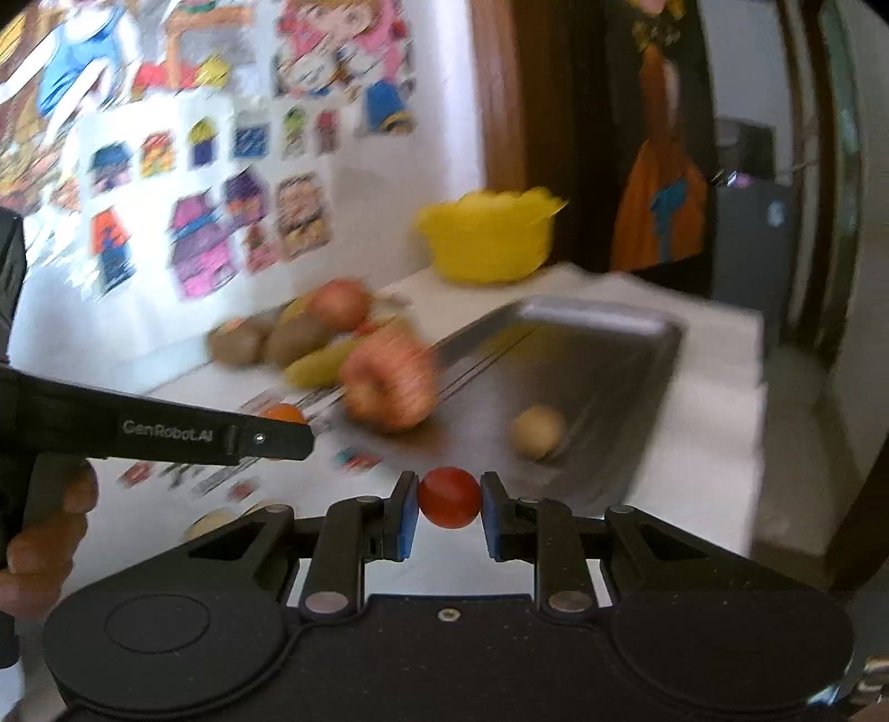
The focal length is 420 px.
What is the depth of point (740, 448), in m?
0.215
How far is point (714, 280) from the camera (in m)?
1.327
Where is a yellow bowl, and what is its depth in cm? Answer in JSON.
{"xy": [489, 236], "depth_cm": 47.6}
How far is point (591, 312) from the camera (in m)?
0.406
